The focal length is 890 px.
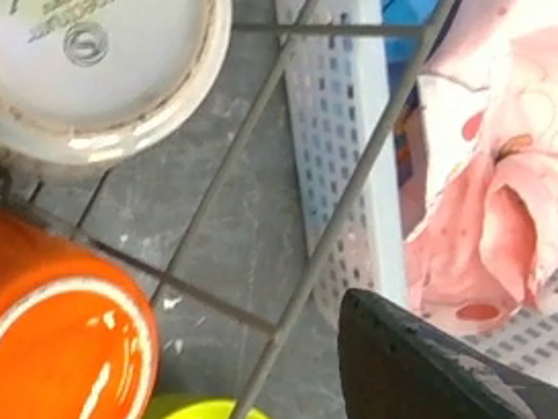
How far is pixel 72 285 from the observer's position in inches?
10.60

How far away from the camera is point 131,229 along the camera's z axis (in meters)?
0.435

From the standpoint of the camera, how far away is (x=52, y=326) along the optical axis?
268 millimetres

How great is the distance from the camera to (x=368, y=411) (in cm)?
13.7

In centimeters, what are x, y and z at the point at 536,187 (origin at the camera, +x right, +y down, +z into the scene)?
(13.5, -1.3, 52.2)

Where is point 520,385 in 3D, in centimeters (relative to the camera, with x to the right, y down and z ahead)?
(2.6, 2.0, 10.7)

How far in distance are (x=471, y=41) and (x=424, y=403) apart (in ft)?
1.067

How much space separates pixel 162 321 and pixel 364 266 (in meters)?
0.105

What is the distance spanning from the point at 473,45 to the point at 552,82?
13.1 cm

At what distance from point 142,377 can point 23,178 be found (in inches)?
5.43

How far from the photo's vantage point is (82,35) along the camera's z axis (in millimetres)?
234

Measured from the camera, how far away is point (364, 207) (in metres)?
0.389

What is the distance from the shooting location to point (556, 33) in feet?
1.522

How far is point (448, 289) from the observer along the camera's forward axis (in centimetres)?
52.9

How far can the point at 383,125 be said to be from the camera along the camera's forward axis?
0.295m

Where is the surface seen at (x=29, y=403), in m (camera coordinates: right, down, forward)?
(-0.078, 0.061, 0.267)

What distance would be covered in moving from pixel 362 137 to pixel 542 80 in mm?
194

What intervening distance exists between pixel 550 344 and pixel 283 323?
10.56 inches
